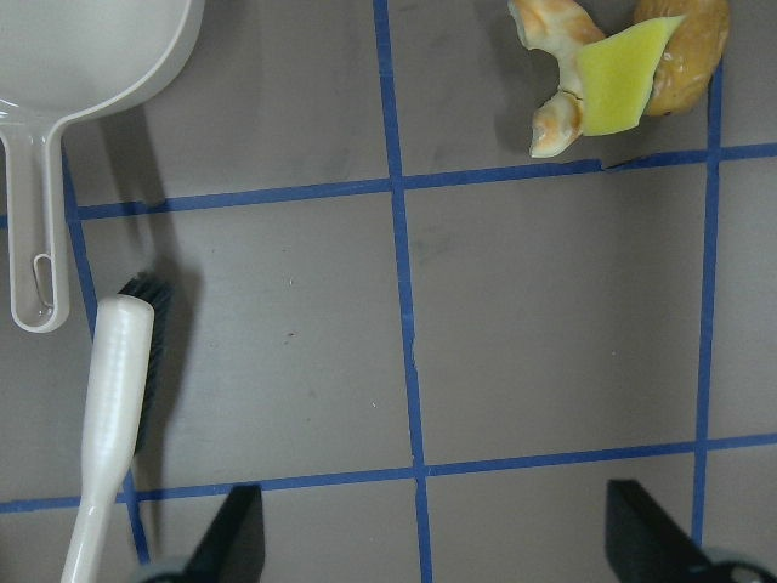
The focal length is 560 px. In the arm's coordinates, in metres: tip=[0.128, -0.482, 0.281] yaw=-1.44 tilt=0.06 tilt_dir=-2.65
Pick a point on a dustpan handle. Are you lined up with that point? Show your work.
Dustpan handle: pixel (33, 152)
Going straight down, the gripper lands at: (402, 310)
Gap right in the picture ≈ -0.229 m
Gap up in the picture ≈ 0.120 m
Picture right, in the arm's axes = (cos(yaw), sin(yaw)) = (cos(-1.44), sin(-1.44)) = (0.130, -0.991)
Picture up, in the arm's axes = (-sin(yaw), cos(yaw)) = (0.991, 0.130)
Move = gap right * picture right + gap up * picture up = -0.229 * (0.130, -0.991) + 0.120 * (0.991, 0.130) = (0.089, 0.243) m
New position = tip + move = (0.128, -0.482) + (0.089, 0.243) = (0.217, -0.239) m
Length of the move = sqrt(0.089^2 + 0.243^2) = 0.259 m
Lined up (within 0.02 m)? 0.259 >= 0.02, so no
